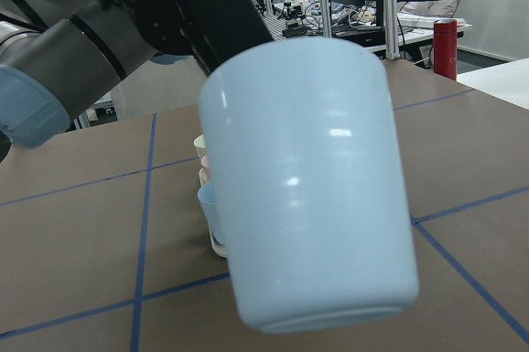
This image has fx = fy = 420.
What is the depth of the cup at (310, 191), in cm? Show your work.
Physical span ≈ 10.9 cm
Edge pixels: (282, 41), (336, 326)
Span in pixels = √((336 − 282)² + (326 − 41)²) = 290 px
Distance = focal length × physical span / span in pixels = 420 × 10.9 / 290 = 15.8 cm
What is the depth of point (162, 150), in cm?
101.5
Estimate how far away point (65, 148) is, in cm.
113.9
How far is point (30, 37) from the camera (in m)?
0.47
